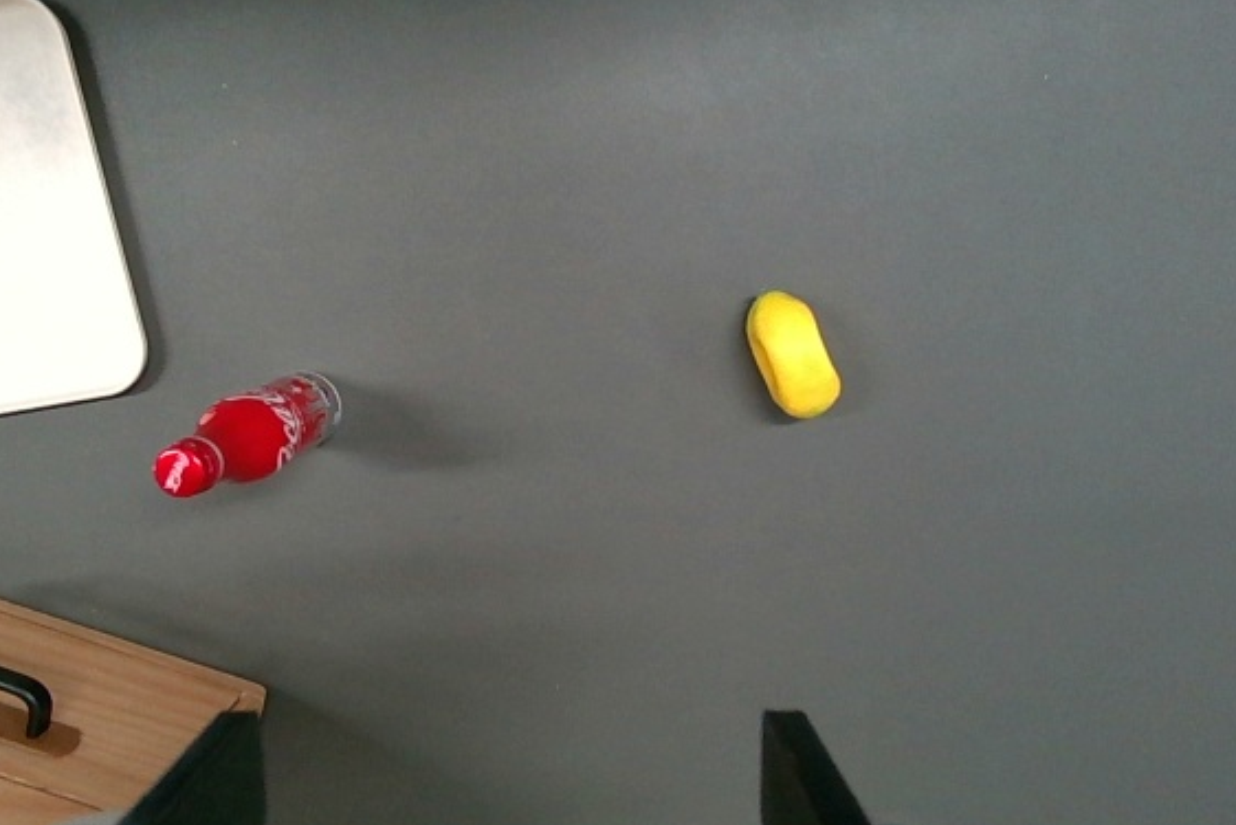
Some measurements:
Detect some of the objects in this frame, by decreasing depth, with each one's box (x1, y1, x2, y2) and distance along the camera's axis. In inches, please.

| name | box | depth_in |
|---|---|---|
| yellow plastic object | [746, 290, 842, 418] | 20.9 |
| red soda bottle | [154, 372, 341, 497] | 18.6 |

